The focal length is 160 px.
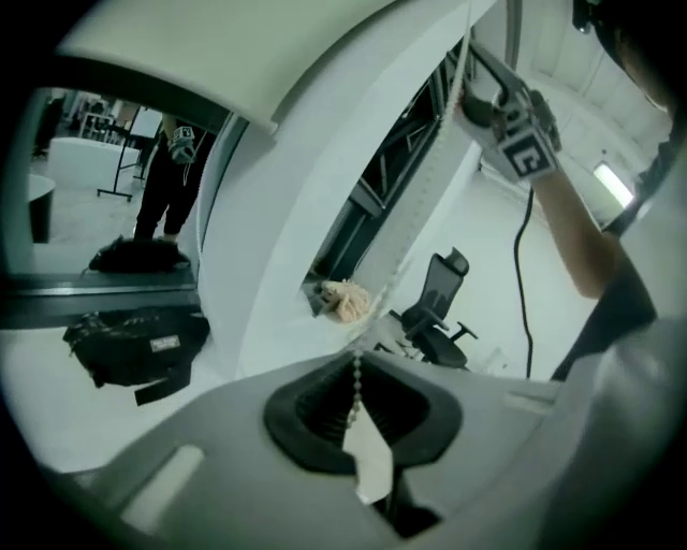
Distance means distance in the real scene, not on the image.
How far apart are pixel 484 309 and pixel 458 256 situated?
130.6 centimetres

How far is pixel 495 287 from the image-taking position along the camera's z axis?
5.649 feet

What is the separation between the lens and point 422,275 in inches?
85.98

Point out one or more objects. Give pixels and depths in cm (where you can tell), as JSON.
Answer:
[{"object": "office chair", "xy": [435, 306], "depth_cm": 121.0}, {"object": "bead chain", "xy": [413, 220]}]

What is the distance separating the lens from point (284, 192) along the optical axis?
0.624 ft

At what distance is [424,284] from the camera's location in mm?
1152

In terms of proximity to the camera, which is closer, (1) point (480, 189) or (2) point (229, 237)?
(2) point (229, 237)

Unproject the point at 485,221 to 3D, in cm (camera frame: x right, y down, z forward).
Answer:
(185.7, -68.9, 175.8)

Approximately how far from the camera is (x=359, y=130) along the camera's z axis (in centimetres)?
17.3

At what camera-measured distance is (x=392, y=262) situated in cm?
92.4

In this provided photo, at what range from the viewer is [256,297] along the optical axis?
0.734 ft

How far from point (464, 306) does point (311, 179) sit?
2.45m

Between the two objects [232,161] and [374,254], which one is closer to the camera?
[232,161]

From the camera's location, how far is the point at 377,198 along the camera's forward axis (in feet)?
2.63

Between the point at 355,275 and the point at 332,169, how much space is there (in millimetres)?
868

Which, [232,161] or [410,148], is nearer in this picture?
[232,161]

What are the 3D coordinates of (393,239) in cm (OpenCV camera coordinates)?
(26.1, -19.7, 92.0)

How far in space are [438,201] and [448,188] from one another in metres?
0.11
